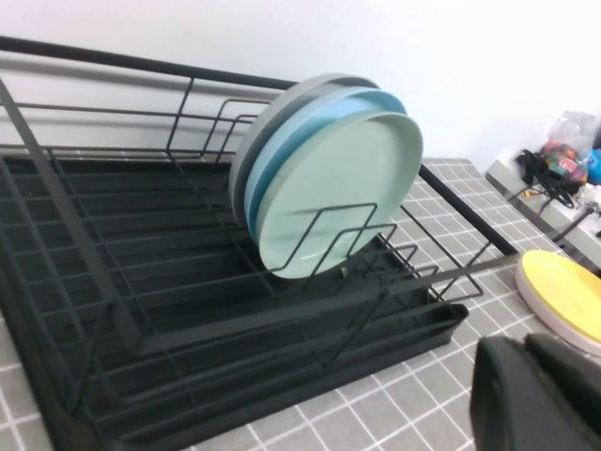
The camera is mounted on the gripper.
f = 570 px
Compute the depth of the surface at (113, 62) in camera coordinates.
A: 1742mm
B: 924mm
C: 490mm
C: 490mm

Is the mint-green plate at (343, 202) located more distant from the camera compared to the surface at (442, 61)?
A: Yes
B: No
B: No

Is it the case that the surface at (323, 65) is closer to the camera than the yellow plate at (562, 291)?
A: No
B: Yes
B: Yes

